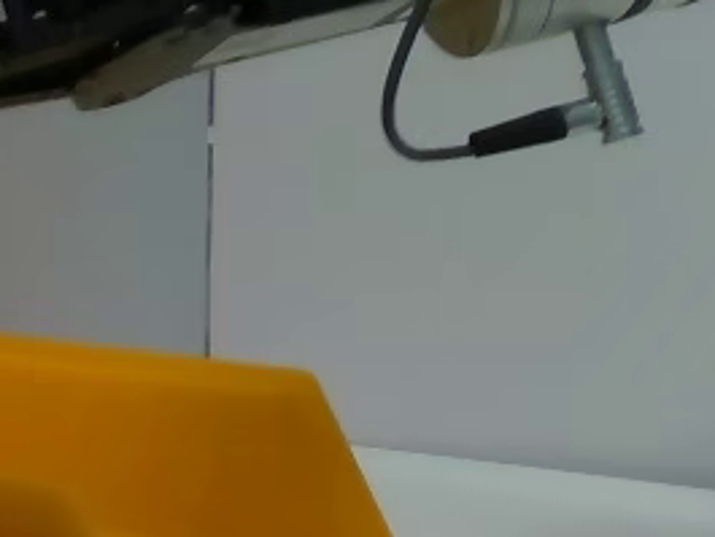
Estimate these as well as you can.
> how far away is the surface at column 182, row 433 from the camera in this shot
53 centimetres
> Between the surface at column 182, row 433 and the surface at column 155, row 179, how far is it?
31 centimetres
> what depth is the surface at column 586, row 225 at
82 centimetres
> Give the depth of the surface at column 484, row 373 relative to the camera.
85 centimetres
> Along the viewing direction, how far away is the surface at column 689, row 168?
81 centimetres
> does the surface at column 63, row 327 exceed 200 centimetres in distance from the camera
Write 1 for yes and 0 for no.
0
